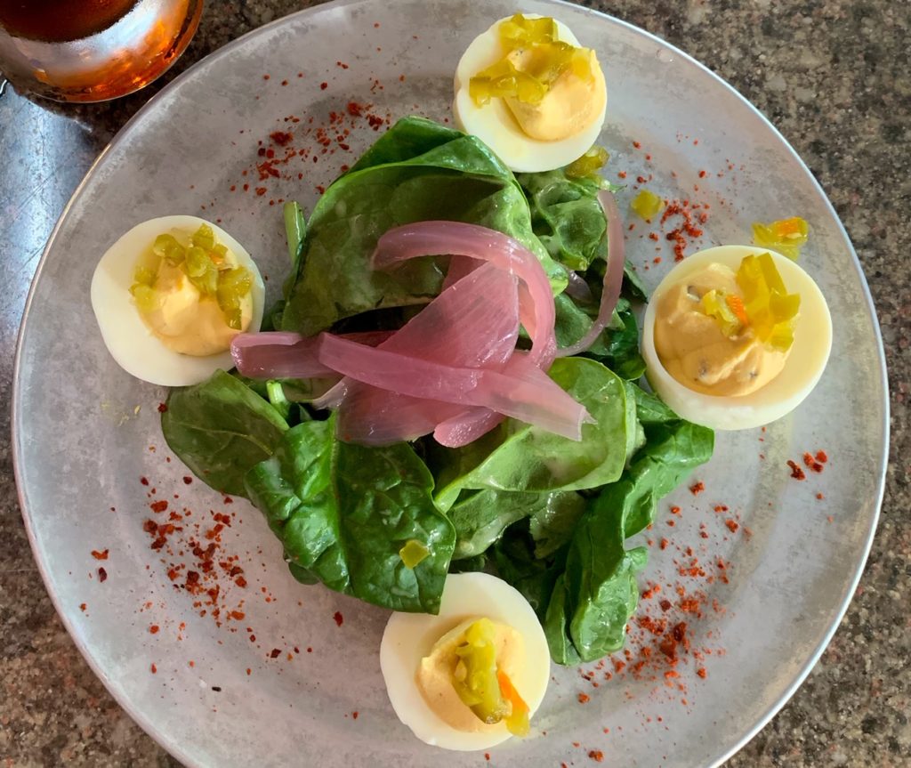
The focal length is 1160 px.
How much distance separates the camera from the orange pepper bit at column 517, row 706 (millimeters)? approximately 262 millimeters
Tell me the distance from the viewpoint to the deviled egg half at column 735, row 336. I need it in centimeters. approximately 26.7 centimeters
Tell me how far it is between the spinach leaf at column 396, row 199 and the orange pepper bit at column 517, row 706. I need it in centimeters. approximately 11.9 centimeters
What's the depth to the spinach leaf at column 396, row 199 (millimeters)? approximately 269 millimeters
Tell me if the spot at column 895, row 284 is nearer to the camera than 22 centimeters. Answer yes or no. no
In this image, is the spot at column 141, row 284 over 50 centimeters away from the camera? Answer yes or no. no
